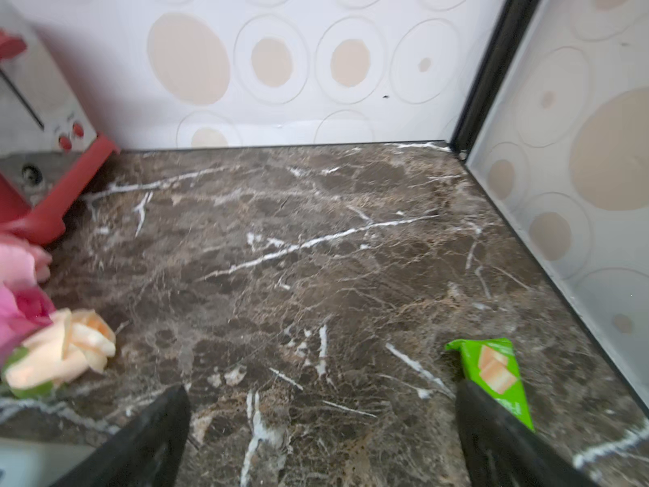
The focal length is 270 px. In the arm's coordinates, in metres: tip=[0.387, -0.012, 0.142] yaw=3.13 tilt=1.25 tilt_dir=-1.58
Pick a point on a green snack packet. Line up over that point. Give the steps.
Green snack packet: at (494, 376)
Where the gripper would land: (322, 462)
Error right in the picture ≈ 0.121 m
Error up in the picture ≈ 0.044 m
Picture right, in the arm's axes = (cos(yaw), sin(yaw)) = (cos(3.13), sin(3.13)) = (-1.000, 0.012)
Picture up, in the arm's axes = (-sin(yaw), cos(yaw)) = (-0.012, -1.000)
Move = error right · picture right + error up · picture up = 0.121 · (-1.000, 0.012) + 0.044 · (-0.012, -1.000) = (-0.122, -0.043) m
New position = tip + move = (0.387, -0.012) + (-0.122, -0.043) = (0.265, -0.055) m
Length of the move = √((-0.122)² + (-0.043)²) = 0.129 m
Lined up before moving (within 0.02 m)? 0.129 ≥ 0.02, so no
